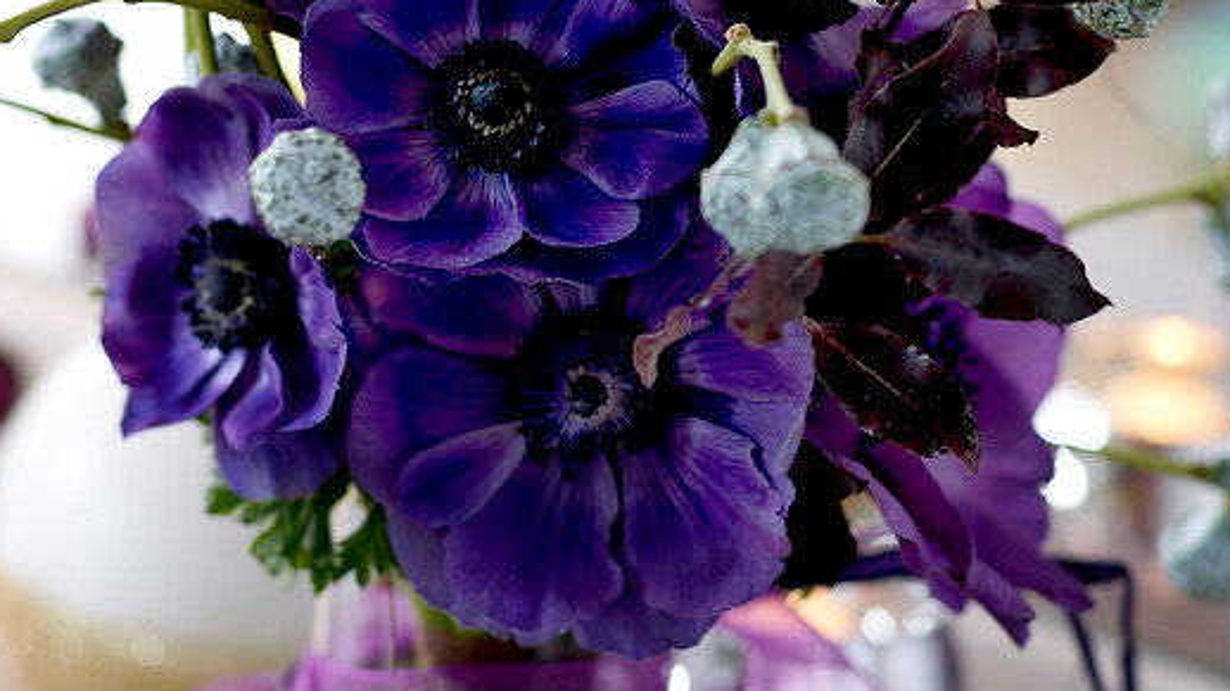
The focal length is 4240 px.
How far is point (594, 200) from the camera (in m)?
0.746
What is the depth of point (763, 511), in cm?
75.9
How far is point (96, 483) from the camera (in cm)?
107.6
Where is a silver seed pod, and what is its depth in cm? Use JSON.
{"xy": [782, 193], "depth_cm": 66.7}
